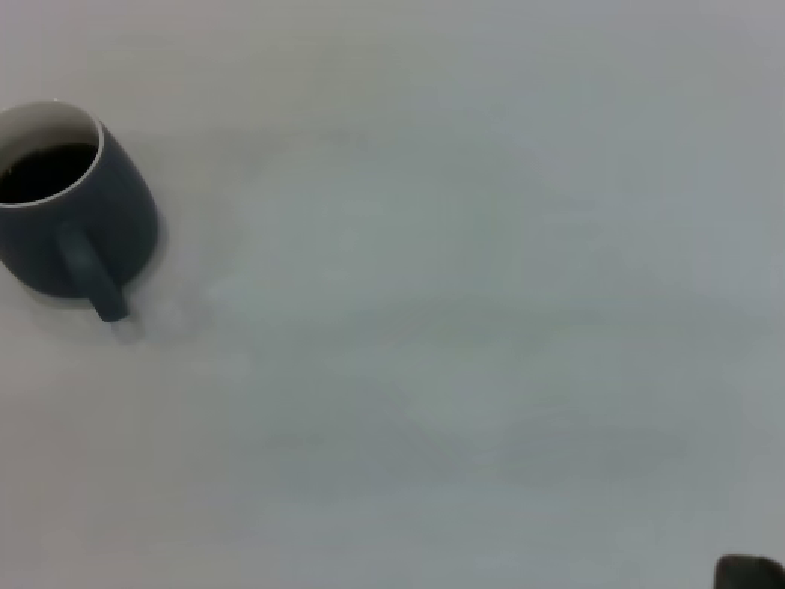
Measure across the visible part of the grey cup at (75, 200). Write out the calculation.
Physical size ~ 10.8 cm
Edge pixels: (75, 107), (75, 299)
Apparent size = 299 - 107 = 192 px
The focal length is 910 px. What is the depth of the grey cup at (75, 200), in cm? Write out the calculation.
Depth = focal length * physical size / apparent size = 910 * 10.8 / 192 = 51.2 cm
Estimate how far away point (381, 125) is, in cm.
62.1
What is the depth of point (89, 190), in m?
0.491
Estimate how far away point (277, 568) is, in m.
0.472
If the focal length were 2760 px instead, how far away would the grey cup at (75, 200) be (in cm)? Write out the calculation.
Depth = focal length * physical size / apparent size = 2760 * 10.8 / 192 = 155.3 cm
